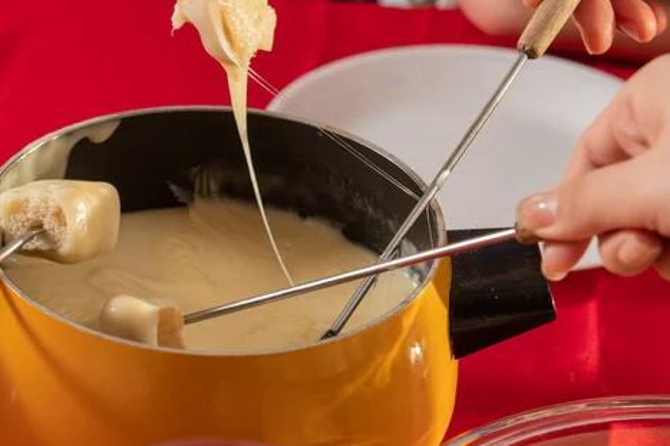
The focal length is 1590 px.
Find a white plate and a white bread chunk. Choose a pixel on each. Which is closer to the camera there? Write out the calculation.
White plate: at (446, 109), depth ~ 88.1 cm
White bread chunk: at (223, 0), depth ~ 60.7 cm
Comparison: 60.7 < 88.1
Answer: white bread chunk
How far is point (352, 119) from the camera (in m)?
0.852
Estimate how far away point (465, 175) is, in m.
0.813
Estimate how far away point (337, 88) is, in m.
0.856
